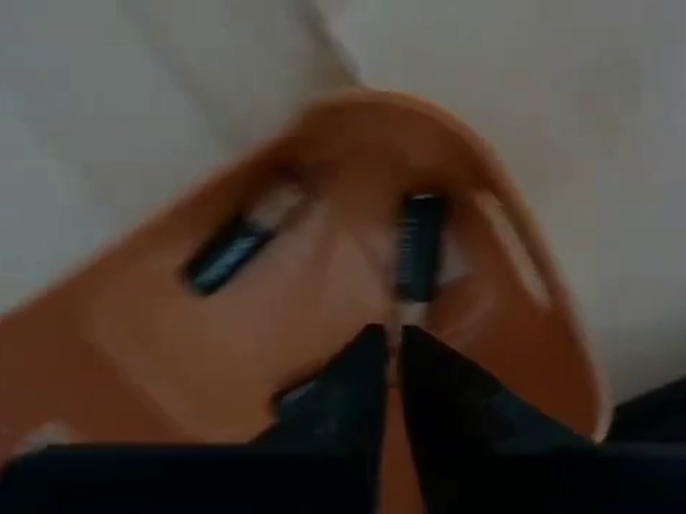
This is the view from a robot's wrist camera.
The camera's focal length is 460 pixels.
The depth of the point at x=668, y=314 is fifteen centimetres.
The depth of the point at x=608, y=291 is fifteen centimetres.
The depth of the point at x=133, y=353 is seventeen centimetres.
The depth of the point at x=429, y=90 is thirteen centimetres.
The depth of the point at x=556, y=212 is fourteen centimetres.
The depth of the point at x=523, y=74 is thirteen centimetres.
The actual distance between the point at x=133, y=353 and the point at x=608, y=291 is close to sixteen centimetres.
